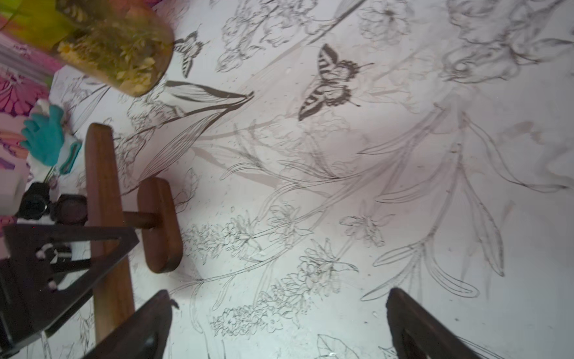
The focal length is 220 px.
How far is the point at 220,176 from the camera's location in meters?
0.283

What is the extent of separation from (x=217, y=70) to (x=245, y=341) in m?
0.331

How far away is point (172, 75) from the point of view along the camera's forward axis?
36.8cm

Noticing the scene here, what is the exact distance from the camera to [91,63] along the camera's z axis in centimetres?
31.4

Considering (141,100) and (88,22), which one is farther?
(141,100)

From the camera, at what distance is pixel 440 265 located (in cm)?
17.8

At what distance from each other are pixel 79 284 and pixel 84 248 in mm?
299

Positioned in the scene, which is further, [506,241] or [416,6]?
[416,6]

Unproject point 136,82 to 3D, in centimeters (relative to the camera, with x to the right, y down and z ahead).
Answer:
(-26.1, -15.6, 36.8)

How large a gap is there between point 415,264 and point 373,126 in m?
0.120

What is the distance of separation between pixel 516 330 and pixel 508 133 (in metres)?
0.132

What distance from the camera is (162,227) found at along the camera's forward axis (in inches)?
10.89

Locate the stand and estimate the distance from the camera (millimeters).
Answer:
(106, 219), 223 millimeters

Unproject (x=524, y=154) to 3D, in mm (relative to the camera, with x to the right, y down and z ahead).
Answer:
(178, -17, 172)

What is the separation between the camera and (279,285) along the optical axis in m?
0.223

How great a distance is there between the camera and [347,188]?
217 millimetres

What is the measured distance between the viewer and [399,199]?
0.198m

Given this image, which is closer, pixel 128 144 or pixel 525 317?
pixel 525 317
